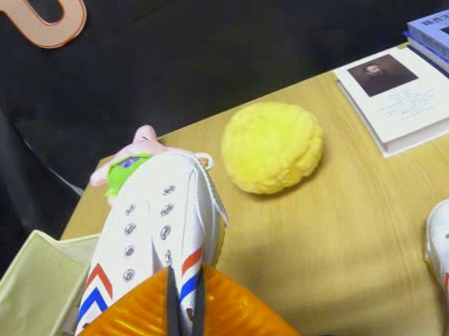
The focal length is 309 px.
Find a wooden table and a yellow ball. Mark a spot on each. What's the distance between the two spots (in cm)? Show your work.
Wooden table: at (357, 241), depth ~ 31.7 cm
Yellow ball: at (272, 146), depth ~ 40.9 cm
Difference across the image ~ 16.0 cm
Depth difference = 40.9 - 31.7 = 9.2 cm
Distance = sqrt(difference across the image**2 + depth difference**2) = sqrt(16.0**2 + 9.2**2) = 18.5 cm
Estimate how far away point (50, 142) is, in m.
1.025
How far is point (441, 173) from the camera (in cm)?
30.3
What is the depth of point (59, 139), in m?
1.018
